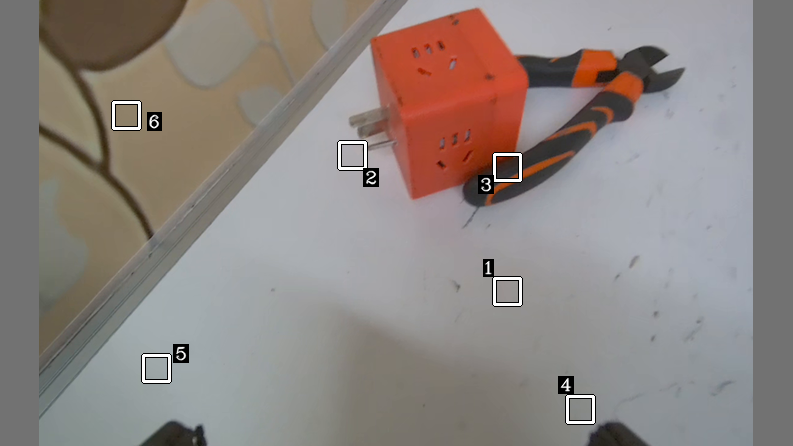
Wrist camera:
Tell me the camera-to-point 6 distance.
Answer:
approx. 23.6 cm
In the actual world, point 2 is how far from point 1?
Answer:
approx. 11.5 cm
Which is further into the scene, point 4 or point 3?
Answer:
point 3
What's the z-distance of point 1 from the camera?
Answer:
approx. 19.0 cm
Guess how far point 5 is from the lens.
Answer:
approx. 19.0 cm
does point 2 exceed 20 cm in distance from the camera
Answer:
yep
